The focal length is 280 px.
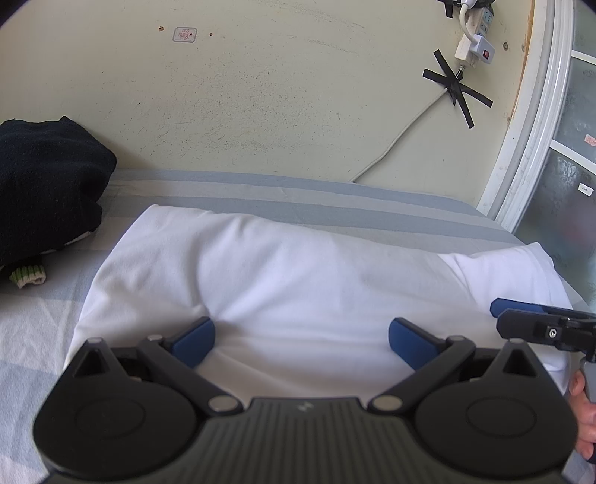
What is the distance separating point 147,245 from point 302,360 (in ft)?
0.345

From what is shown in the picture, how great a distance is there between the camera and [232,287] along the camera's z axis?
0.487ft

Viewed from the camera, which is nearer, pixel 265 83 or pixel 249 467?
pixel 249 467

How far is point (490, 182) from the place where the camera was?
0.586m

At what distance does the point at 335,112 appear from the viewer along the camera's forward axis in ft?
1.329

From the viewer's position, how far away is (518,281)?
0.203 m

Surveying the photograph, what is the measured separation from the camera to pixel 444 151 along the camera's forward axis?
0.502 meters

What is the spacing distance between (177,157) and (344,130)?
27.3cm

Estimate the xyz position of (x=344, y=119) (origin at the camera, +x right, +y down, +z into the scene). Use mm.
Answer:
(64, -221, 416)

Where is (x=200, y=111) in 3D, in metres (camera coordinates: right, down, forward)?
(-0.153, -0.210, 0.349)

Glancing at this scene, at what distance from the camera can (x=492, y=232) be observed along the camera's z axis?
44.7 centimetres

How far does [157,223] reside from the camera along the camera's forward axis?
15.0 cm

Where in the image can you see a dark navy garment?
(44, 178)

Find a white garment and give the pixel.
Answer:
(298, 275)

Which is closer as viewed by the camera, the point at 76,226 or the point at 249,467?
the point at 249,467

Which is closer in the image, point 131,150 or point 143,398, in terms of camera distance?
point 143,398

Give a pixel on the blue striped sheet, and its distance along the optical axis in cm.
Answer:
(298, 197), 36.0 cm

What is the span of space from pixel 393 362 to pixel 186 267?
13.0 centimetres

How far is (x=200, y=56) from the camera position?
0.300 m

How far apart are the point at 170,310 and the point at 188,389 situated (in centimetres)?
7.1
